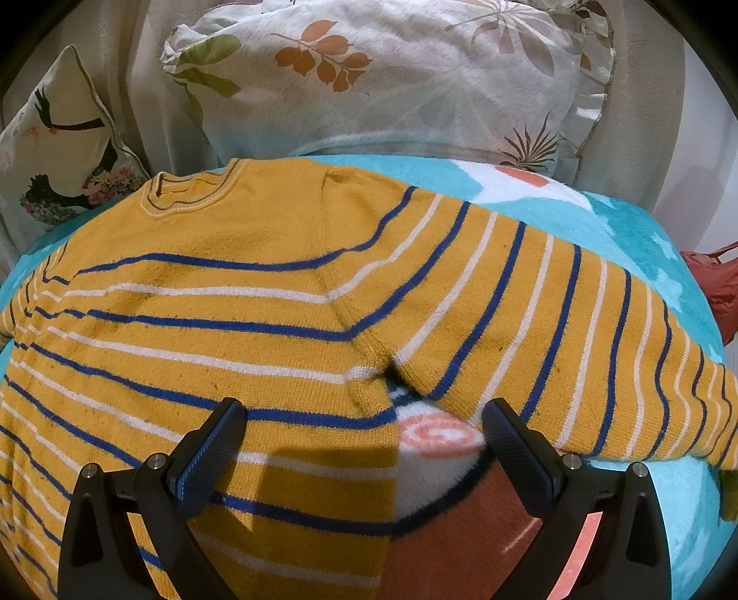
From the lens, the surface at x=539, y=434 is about 75 millimetres away.
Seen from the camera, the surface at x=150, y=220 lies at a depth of 197 millimetres.
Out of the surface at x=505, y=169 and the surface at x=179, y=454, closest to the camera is the surface at x=179, y=454.
